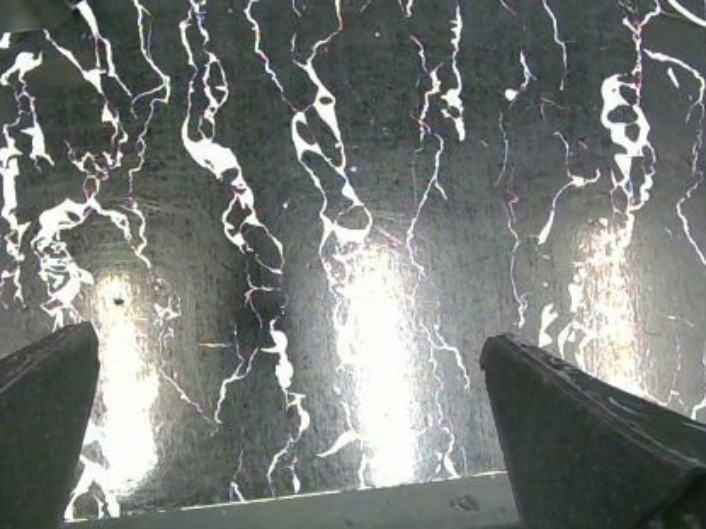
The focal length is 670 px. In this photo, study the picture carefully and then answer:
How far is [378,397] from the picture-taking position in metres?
0.341

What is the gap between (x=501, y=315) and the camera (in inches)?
13.84

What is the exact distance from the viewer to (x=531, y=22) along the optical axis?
355 mm

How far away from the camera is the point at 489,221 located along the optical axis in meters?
0.351

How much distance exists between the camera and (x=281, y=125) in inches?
13.16

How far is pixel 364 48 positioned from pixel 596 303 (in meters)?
0.180

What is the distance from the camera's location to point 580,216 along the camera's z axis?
35.8 centimetres

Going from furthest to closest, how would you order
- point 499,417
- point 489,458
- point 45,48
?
1. point 489,458
2. point 45,48
3. point 499,417

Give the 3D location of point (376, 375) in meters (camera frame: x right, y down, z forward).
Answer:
(0.012, 0.056, 0.341)

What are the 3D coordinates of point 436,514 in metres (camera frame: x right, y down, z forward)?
(0.043, 0.132, 0.353)

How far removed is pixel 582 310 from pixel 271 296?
6.45 inches

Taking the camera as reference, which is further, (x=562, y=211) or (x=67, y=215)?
(x=562, y=211)

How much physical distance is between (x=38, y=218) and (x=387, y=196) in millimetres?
175

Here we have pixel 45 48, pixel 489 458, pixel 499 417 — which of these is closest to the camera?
pixel 499 417

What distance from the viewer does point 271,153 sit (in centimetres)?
33.3

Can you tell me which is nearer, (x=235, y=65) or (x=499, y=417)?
(x=499, y=417)

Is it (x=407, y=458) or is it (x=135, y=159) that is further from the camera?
(x=407, y=458)

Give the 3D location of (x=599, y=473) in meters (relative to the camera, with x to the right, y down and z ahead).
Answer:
(0.036, 0.031, 0.099)

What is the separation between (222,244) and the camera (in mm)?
329

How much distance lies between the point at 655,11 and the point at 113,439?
36.2cm

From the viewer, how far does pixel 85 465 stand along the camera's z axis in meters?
0.319

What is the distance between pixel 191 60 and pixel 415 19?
0.117 meters
